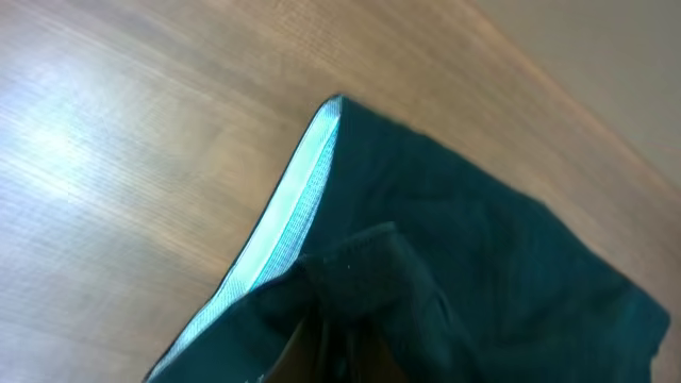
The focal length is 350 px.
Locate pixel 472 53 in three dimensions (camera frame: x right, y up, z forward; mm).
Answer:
(149, 157, 389)

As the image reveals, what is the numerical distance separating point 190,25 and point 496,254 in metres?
0.35

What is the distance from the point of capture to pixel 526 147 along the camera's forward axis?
15.79 inches

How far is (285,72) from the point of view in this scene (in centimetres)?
29.3

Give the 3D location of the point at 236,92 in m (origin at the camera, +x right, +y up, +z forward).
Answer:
(-0.083, 0.079, 0.273)

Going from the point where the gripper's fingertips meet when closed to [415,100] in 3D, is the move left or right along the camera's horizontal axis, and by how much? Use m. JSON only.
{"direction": "right", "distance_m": 0.075}

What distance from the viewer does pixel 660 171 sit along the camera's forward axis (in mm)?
505

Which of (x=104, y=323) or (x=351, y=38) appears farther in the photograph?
(x=351, y=38)

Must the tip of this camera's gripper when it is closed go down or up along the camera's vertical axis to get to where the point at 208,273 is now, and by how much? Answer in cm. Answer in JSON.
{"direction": "down", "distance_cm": 2.5}

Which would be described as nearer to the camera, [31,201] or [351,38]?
[31,201]

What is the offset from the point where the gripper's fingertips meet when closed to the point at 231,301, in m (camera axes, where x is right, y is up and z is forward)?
(-0.076, -0.043, 0.145)

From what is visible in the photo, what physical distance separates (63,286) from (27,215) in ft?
0.16

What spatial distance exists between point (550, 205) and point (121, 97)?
43.9 centimetres

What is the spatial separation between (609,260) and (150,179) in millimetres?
520

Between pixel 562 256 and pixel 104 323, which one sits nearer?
pixel 104 323

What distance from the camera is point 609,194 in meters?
0.45

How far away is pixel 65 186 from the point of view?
8.62 inches

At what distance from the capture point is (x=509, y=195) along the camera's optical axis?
380 mm

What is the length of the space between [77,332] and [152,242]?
0.219 ft

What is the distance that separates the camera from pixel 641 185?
48.8 cm

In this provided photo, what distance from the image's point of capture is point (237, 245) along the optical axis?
0.26m

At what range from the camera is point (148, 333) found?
225mm

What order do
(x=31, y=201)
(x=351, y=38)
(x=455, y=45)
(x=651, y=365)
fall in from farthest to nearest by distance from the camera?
(x=651, y=365), (x=455, y=45), (x=351, y=38), (x=31, y=201)

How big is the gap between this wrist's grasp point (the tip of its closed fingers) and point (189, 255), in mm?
181

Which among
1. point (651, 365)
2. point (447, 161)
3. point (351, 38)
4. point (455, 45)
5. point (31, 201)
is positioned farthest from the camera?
point (651, 365)

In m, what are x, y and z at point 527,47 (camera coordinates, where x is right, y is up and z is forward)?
(0.225, 0.175, 0.415)

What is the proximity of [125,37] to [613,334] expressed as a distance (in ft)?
1.93
